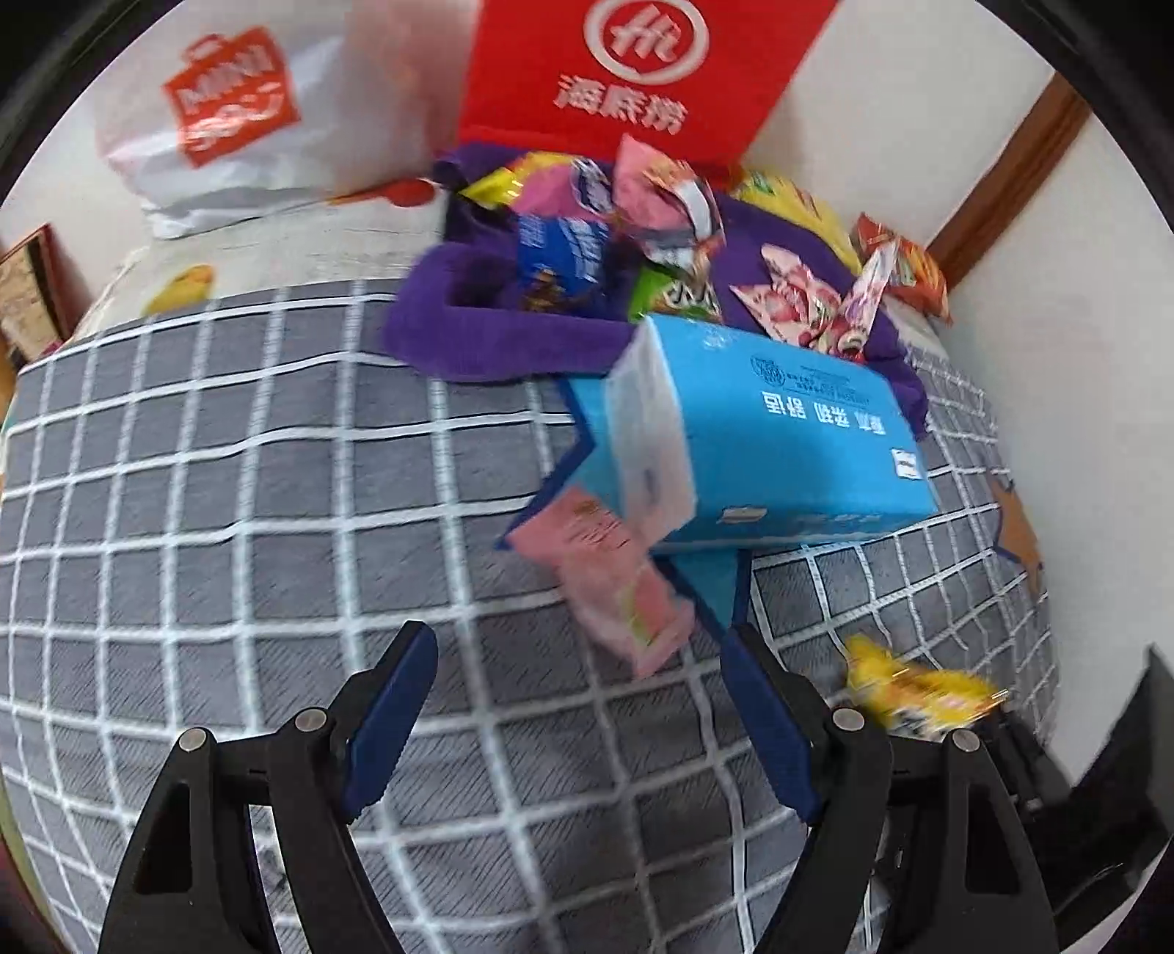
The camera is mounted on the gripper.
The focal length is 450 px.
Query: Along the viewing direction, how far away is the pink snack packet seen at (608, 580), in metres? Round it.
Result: 0.14 metres
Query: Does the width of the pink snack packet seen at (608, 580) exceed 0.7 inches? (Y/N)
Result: Y
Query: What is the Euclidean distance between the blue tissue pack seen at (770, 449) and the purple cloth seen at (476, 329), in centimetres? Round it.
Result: 12 centimetres
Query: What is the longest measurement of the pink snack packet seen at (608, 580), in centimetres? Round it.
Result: 6 centimetres
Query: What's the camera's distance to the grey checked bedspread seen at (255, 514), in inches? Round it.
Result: 6 inches
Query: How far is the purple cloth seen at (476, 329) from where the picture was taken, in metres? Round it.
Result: 0.16 metres
